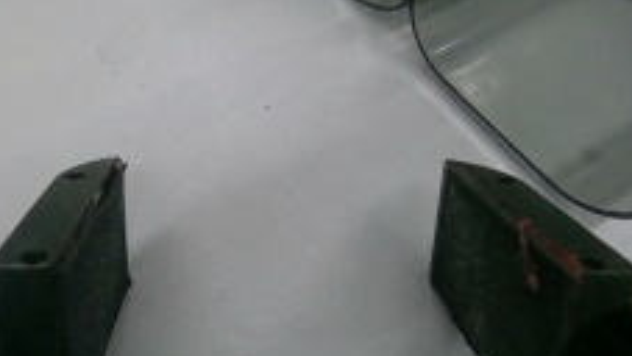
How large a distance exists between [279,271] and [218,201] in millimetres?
18

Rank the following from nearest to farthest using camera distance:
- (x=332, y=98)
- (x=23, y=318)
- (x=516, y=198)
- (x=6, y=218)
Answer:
1. (x=23, y=318)
2. (x=516, y=198)
3. (x=6, y=218)
4. (x=332, y=98)

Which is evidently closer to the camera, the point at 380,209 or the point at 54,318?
the point at 54,318

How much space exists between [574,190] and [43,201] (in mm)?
93

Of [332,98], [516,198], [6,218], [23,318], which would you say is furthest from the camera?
[332,98]

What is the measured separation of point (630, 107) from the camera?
0.100 m

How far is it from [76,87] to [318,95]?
0.051 metres

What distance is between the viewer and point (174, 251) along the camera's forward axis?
0.351 feet

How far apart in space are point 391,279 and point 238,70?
5.4 centimetres

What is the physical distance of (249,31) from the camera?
13.6 centimetres

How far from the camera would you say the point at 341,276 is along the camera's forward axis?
10.9cm

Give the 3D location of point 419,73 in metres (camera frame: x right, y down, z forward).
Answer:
(0.022, -0.022, 0.135)

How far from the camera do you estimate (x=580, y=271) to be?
6.8 centimetres

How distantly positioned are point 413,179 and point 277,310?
38 mm

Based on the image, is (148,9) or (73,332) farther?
(148,9)

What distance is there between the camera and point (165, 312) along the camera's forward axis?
0.332 feet

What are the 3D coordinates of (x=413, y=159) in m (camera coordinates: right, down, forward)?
(0.019, -0.004, 0.123)

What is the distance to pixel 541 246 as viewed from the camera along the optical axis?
0.240ft

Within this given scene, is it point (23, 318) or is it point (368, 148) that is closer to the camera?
point (23, 318)

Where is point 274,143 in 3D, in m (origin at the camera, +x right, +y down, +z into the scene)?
(-0.009, -0.007, 0.121)

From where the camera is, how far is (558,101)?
11.1 cm

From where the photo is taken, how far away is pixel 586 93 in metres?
0.105

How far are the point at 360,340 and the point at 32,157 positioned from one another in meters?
0.071
